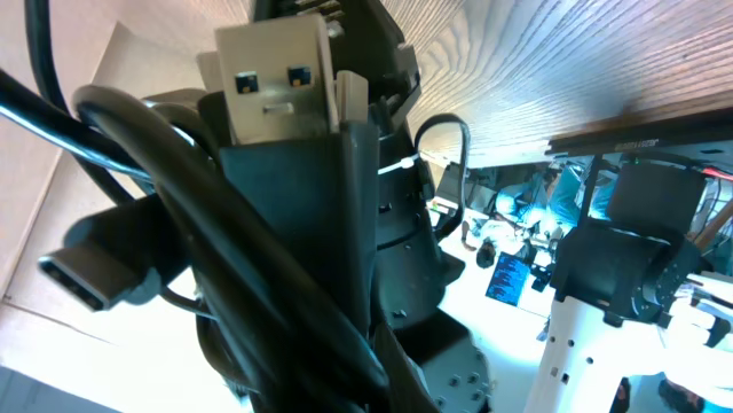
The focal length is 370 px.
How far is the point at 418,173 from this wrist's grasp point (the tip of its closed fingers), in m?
0.104

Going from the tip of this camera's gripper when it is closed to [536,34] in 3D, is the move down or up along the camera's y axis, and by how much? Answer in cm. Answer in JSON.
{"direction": "up", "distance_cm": 15.7}

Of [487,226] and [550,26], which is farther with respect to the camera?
[487,226]

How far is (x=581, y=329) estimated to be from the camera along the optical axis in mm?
312

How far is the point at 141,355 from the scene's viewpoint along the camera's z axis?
0.806 meters

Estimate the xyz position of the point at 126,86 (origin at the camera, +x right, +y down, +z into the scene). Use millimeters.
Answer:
(-514, -255, 800)

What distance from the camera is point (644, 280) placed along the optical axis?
295mm

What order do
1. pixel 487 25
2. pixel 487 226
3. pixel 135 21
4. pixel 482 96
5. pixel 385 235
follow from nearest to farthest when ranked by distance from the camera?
pixel 385 235 < pixel 487 25 < pixel 482 96 < pixel 135 21 < pixel 487 226

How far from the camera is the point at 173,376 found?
32.18 inches

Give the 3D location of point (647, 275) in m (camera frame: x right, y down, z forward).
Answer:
(0.228, 0.057, 0.296)

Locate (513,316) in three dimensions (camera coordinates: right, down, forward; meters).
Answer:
(1.243, 0.923, 3.063)

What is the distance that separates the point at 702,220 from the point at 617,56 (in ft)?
0.553

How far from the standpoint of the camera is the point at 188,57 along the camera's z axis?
0.817m

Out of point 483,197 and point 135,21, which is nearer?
point 135,21

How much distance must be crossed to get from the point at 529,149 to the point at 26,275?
0.988 meters

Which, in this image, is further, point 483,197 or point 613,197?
point 483,197

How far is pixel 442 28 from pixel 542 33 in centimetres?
8.0

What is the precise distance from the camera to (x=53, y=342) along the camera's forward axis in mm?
771

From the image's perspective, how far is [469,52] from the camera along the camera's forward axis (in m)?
0.331

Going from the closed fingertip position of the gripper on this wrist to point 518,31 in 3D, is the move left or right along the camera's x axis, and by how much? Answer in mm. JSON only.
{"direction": "right", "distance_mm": 114}

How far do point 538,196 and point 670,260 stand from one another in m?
3.482

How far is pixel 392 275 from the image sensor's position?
18.9 cm

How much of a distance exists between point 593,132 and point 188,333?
85.2 cm

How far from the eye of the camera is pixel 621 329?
0.301 metres

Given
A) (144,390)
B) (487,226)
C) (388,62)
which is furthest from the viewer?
(487,226)

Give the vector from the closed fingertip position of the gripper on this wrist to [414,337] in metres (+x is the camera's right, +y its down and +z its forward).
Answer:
(0.028, 0.037, 0.105)
